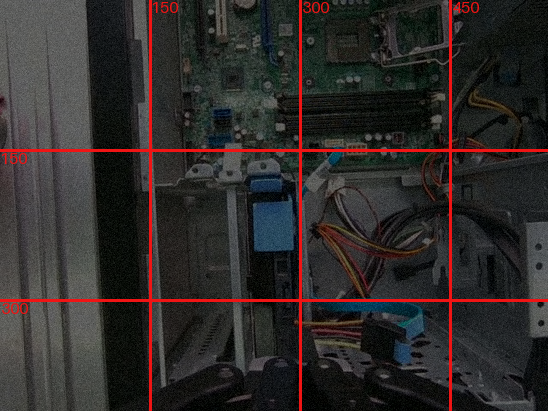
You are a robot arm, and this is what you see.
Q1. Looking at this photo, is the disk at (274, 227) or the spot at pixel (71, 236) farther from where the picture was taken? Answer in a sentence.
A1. The spot at pixel (71, 236) sits farther back.

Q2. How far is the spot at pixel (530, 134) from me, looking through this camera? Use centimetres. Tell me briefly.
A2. 32.7 cm.

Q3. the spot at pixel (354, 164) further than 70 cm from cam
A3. No.

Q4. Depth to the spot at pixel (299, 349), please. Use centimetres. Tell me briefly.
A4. Approximately 13.3 cm.

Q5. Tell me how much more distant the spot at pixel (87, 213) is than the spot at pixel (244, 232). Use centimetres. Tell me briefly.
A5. 15.4 cm behind.

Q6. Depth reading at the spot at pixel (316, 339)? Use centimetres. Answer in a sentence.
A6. That's 18.1 cm.

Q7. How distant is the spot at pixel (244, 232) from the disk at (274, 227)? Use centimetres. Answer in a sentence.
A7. I'd say 1.7 cm.

